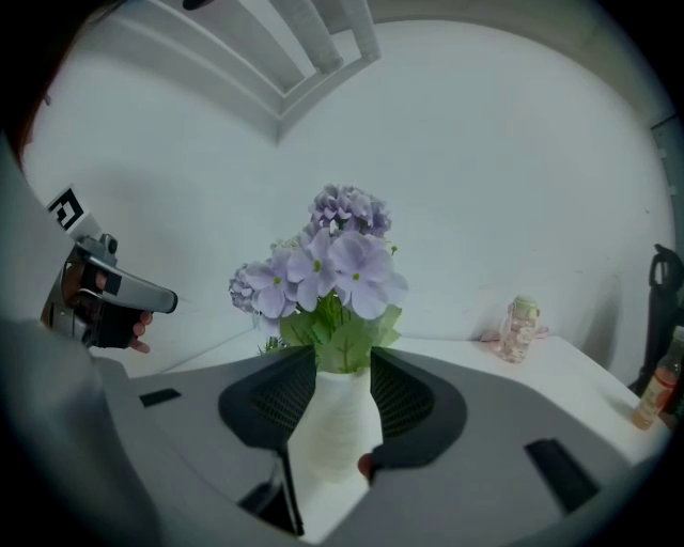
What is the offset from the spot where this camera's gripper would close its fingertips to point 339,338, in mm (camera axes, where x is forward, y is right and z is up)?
(3, 4, 5)

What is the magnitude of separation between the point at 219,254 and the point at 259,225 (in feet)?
0.685

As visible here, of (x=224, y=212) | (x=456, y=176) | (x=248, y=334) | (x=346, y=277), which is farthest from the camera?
(x=248, y=334)

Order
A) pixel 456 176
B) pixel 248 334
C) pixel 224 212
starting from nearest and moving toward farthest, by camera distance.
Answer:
pixel 456 176 → pixel 224 212 → pixel 248 334

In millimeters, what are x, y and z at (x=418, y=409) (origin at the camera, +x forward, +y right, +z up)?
(57, 34, -64)

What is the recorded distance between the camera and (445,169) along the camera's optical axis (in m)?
0.416

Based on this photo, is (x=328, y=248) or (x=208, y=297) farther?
(x=208, y=297)

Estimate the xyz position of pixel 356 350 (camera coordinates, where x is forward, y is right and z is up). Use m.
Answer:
(0.111, 0.009, -0.058)

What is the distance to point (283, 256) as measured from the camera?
0.107 meters

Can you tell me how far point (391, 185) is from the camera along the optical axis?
48.3cm

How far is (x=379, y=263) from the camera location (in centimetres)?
9.6

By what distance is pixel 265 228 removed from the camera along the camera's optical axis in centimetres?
63.2

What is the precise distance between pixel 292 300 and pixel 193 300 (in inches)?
18.98

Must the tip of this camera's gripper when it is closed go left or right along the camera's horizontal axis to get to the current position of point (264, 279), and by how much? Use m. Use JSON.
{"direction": "left", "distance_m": 0.049}

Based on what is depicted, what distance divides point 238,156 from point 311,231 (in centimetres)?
65.0

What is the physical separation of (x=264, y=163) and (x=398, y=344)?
0.878 metres

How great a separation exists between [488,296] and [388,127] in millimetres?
673

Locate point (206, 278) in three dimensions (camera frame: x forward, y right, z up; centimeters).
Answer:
(40.7, -41.8, -2.2)

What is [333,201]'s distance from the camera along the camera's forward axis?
0.105 m

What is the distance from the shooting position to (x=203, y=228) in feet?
1.274

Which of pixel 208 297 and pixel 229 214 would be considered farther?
pixel 229 214

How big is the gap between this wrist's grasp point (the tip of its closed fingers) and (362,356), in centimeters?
2.5

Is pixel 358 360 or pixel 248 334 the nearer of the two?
pixel 358 360

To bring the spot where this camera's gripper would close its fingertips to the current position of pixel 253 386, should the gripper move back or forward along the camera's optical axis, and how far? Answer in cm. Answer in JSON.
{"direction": "back", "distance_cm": 5.3}

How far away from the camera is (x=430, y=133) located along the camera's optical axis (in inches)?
16.14

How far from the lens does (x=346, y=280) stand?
96mm

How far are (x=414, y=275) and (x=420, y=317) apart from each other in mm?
147
